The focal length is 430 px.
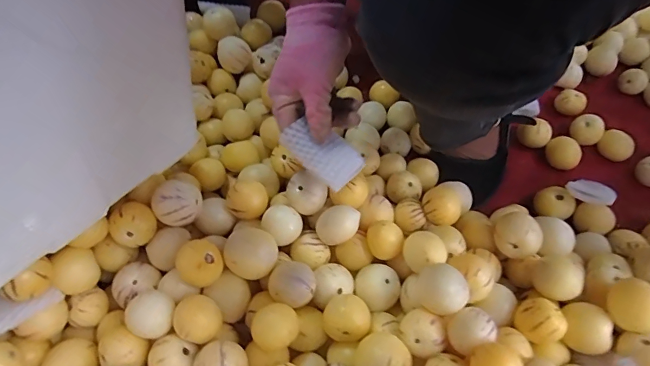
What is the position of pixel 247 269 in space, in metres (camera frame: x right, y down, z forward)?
(-0.081, 0.090, 0.443)

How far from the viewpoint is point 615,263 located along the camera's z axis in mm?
519

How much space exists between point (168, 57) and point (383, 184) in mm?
324

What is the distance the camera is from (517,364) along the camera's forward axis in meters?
0.382

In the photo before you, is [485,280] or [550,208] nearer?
[485,280]

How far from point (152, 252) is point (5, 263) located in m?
0.143

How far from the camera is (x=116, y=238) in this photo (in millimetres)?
450

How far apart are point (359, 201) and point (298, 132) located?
133 mm

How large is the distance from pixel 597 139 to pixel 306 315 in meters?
0.538

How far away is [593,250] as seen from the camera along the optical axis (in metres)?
0.554

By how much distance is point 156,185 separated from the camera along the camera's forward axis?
0.491m

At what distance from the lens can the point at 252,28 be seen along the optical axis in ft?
2.344

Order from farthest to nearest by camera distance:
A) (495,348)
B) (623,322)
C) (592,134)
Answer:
(592,134) > (623,322) > (495,348)

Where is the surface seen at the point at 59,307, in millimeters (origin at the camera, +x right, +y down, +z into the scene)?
(-272, 128, 439)

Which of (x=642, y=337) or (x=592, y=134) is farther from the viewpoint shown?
(x=592, y=134)

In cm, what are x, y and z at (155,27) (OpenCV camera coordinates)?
(-13.6, -12.4, 34.1)

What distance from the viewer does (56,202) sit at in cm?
35.5

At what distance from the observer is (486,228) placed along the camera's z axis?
21.25 inches

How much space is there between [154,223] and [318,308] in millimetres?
205

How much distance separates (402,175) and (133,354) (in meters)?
0.376

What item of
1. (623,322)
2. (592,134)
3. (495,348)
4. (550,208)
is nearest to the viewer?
(495,348)

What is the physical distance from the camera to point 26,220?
1.122 ft
